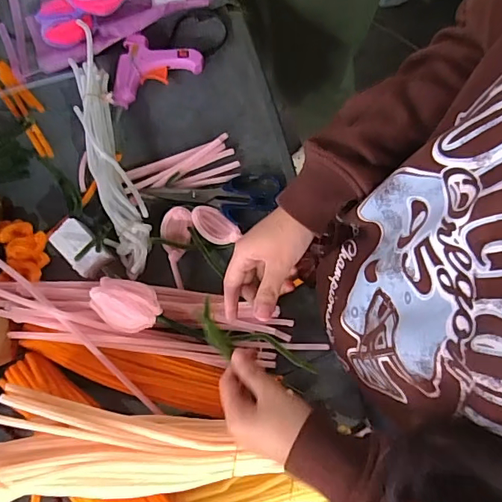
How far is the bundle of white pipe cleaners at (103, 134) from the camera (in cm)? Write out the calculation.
Opposite edges: (79, 21), (147, 255)
True size ~ 30.6 cm
Apparent size = sqrt((147 - 79)**2 + (255 - 21)**2) = 244 px
Focal length ~ 460 px
Distance from the camera = focal length * true size / apparent size = 460 * 30.6 / 244 = 57.7 cm
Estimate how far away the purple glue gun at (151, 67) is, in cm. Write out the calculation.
Opposite edges: (116, 71), (202, 71)
True size ~ 11.5 cm
Apparent size = 202 - 116 = 86 px
Distance from the camera = focal length * true size / apparent size = 460 * 11.5 / 86 = 61.5 cm
